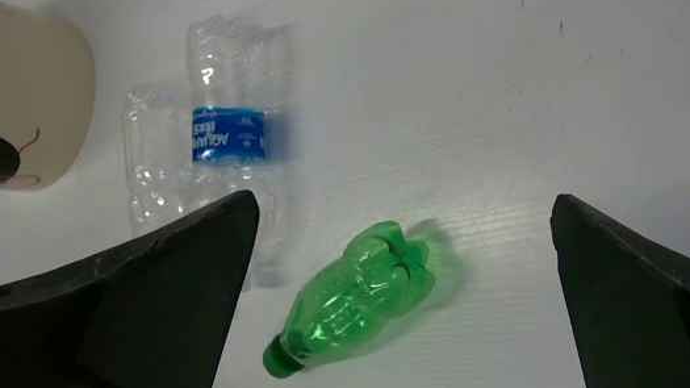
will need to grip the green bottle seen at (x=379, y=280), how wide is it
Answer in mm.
About 57 mm, judging by the image.
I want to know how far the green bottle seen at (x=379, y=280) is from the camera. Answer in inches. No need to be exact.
It's 13 in away.
